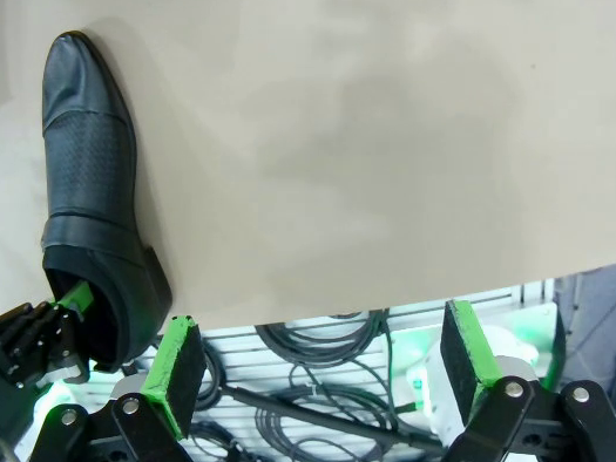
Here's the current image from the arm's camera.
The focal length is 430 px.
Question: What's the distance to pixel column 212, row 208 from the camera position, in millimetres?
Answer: 340

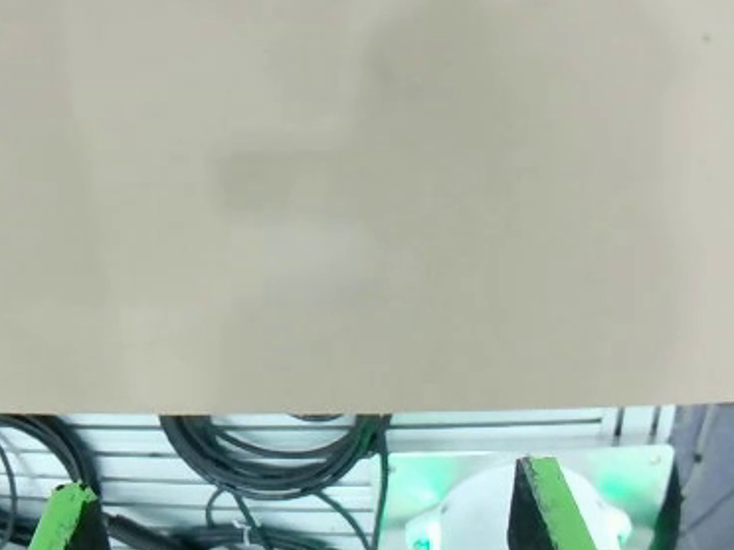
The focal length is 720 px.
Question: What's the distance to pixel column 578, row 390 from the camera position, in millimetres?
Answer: 343

